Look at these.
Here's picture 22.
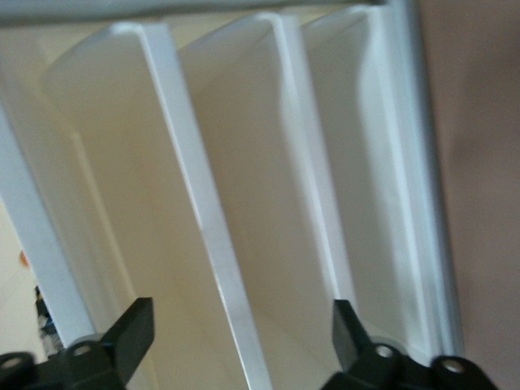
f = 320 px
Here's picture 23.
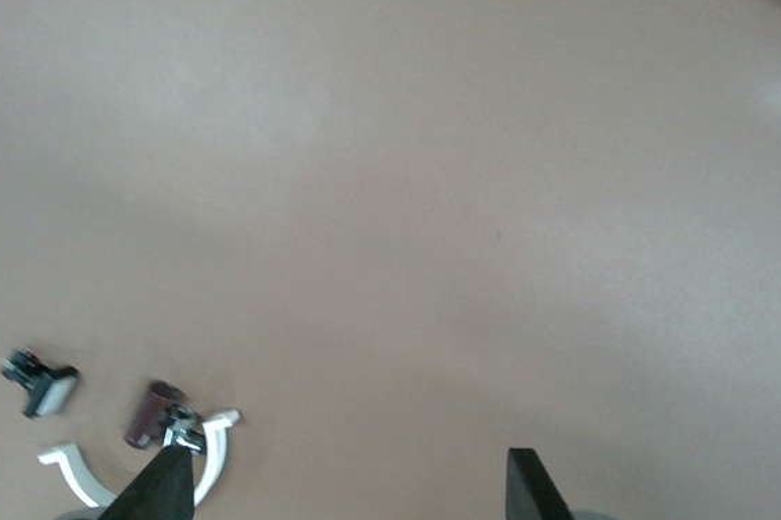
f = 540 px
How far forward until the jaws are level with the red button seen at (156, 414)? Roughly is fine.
34 cm
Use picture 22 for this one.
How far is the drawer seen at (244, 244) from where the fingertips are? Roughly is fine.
14 cm
